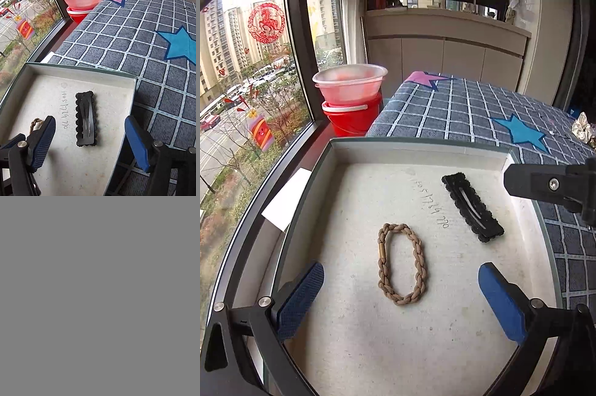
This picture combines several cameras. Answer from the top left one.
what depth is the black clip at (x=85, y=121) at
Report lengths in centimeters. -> 17.1 cm.
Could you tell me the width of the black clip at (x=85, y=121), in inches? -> 1.0 in.
